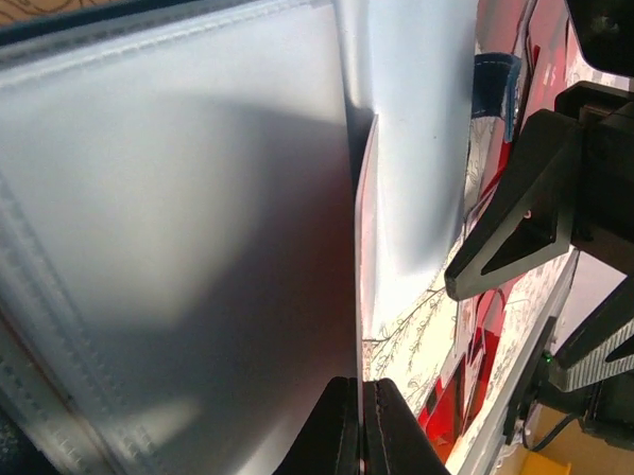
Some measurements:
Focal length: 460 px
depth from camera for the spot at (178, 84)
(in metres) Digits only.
0.064
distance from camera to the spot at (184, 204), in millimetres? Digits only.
71
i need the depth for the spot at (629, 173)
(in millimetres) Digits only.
158
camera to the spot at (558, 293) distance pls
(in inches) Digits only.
24.9
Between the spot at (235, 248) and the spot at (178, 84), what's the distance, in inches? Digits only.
1.1
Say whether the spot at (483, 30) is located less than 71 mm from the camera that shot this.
No
